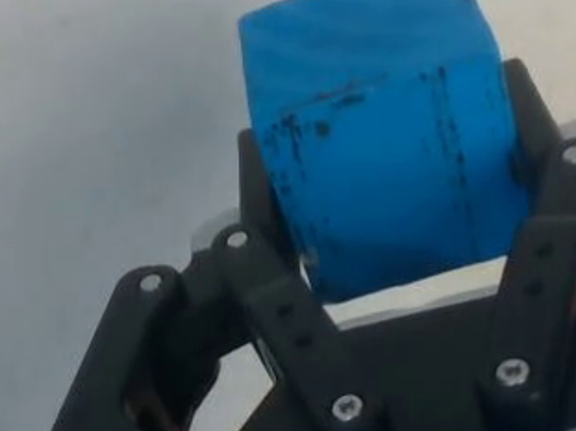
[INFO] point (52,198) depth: 38.6 cm.
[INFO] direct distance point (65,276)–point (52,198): 3.1 cm.
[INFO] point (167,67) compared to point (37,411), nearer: Point (167,67).
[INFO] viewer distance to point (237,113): 37.6 cm.
